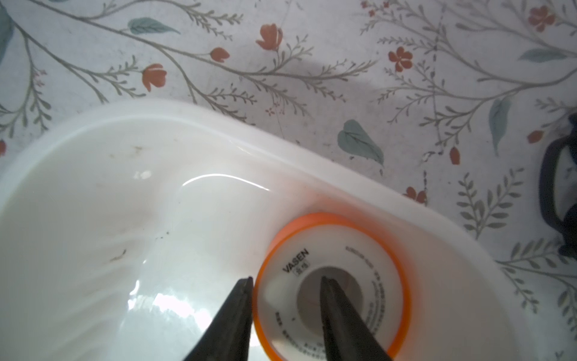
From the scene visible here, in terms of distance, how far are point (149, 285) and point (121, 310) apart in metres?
0.018

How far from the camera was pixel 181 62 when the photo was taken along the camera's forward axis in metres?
0.125

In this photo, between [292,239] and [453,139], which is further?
[453,139]

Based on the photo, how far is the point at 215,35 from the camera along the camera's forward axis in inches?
4.91

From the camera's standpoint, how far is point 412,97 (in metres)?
0.124

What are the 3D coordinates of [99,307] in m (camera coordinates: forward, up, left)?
(0.103, -0.063, 0.096)

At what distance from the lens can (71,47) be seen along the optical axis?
0.125 m

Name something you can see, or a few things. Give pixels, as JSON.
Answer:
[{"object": "box", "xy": [200, 112]}]

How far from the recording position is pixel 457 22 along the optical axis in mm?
125

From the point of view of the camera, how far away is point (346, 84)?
0.407 feet

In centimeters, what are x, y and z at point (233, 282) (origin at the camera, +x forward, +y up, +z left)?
(11.8, -5.8, 3.0)

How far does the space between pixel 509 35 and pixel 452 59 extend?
0.039 meters

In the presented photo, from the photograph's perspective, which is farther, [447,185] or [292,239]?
[447,185]

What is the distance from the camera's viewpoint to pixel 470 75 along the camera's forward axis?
124 millimetres

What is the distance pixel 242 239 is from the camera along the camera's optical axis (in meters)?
0.119

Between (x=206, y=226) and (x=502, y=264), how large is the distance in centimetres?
17.8

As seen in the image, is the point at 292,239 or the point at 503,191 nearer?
the point at 292,239

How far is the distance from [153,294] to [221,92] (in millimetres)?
117
